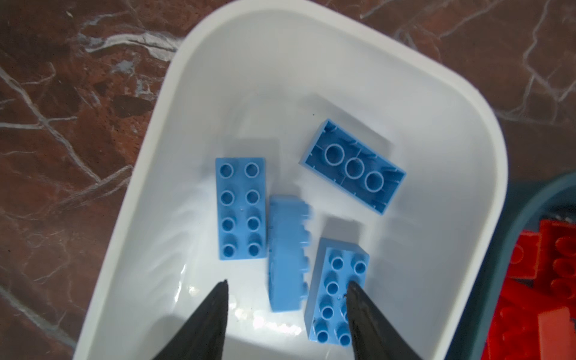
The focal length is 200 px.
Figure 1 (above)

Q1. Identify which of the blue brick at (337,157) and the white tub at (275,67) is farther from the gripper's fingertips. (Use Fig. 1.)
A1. the white tub

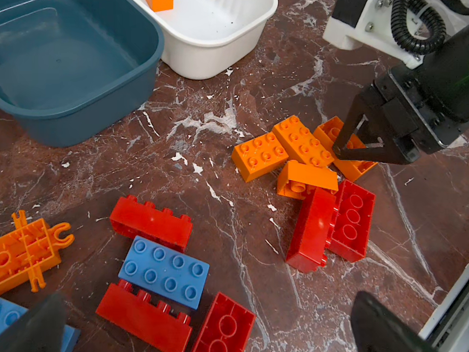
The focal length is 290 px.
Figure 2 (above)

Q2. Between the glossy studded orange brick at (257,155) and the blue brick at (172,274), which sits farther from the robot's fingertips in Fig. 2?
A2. the glossy studded orange brick

